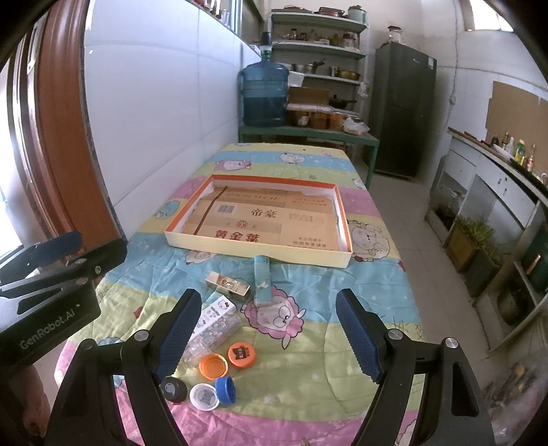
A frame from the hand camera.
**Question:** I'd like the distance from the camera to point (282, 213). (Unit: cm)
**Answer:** 40.4 centimetres

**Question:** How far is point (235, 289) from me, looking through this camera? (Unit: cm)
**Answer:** 25.9 centimetres

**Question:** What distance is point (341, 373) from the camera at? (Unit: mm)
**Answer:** 186 millimetres

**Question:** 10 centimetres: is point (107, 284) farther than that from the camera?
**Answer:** Yep

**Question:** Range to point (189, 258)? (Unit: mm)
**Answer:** 311 millimetres

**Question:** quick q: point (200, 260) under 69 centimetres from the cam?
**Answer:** Yep

